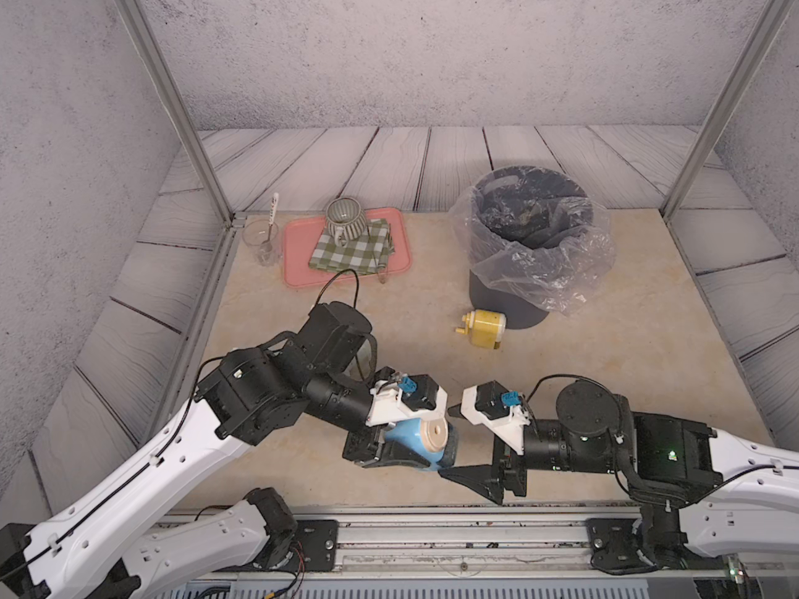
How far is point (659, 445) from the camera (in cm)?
49.2
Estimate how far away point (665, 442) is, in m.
0.490
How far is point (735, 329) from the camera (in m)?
1.013
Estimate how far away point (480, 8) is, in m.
0.885
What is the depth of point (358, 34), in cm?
92.3
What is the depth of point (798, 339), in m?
0.856
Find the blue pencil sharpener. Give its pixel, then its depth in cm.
(429, 437), 55.6 cm
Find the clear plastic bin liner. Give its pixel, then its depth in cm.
(532, 229), 99.1 cm
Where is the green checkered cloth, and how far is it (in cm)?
(371, 252), 113.2 cm
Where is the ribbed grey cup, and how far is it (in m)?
(346, 223), 1.112 m
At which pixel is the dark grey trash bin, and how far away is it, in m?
(529, 225), 0.974 m
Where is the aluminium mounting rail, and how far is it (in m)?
(309, 544), 0.743 m
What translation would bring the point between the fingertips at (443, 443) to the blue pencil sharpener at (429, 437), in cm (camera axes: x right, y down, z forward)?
-2.0, -2.4, -3.9
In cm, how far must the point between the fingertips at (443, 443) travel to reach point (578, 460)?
16.6
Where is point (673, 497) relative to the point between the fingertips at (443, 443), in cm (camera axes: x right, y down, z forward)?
22.4, 0.0, -12.9
